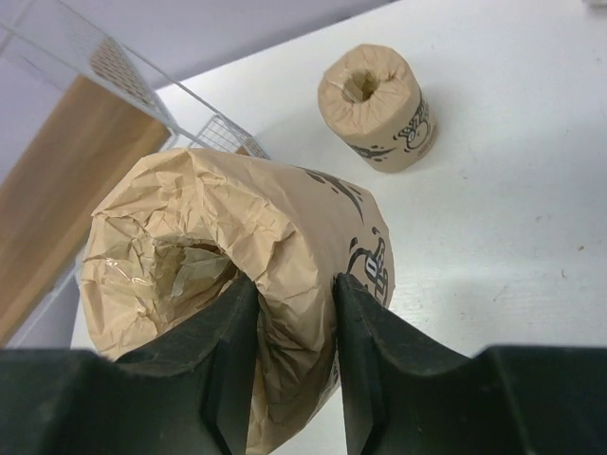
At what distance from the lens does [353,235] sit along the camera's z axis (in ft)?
0.53

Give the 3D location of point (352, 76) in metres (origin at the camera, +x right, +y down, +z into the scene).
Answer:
(0.051, -0.157, 0.426)

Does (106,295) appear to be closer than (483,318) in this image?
Yes

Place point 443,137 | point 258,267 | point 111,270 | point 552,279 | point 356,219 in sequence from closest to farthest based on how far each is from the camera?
point 258,267, point 111,270, point 356,219, point 552,279, point 443,137

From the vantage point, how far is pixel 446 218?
45.2 cm

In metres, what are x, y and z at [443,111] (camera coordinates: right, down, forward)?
(0.166, -0.138, 0.486)

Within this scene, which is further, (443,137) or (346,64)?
(443,137)

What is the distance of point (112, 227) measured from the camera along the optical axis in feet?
0.48

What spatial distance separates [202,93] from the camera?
733mm

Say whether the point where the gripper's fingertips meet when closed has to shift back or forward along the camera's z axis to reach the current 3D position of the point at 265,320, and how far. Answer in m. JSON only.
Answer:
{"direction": "back", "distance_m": 0.026}

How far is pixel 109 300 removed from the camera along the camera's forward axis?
153 mm

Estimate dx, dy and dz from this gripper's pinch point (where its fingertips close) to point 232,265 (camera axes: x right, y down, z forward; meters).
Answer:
(-0.025, -0.003, 0.010)

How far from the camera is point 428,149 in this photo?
479mm

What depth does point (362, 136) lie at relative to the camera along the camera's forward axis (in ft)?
1.34

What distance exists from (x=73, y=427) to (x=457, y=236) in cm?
44.9

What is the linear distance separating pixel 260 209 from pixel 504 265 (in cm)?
36.2

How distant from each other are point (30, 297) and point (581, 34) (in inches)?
24.14

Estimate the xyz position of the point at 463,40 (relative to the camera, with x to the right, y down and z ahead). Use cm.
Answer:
(19.5, -22.8, 49.6)

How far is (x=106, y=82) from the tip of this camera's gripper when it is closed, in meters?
0.23

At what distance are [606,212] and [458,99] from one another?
198 millimetres

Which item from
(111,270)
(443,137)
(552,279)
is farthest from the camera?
(443,137)

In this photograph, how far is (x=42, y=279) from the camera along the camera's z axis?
381 mm

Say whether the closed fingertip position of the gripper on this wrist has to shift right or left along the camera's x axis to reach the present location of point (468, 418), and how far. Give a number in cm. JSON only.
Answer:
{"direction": "right", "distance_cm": 1.6}

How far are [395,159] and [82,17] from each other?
35.0 centimetres

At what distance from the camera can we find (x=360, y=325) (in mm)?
93

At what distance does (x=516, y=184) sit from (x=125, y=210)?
399 mm

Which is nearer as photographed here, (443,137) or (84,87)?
(84,87)
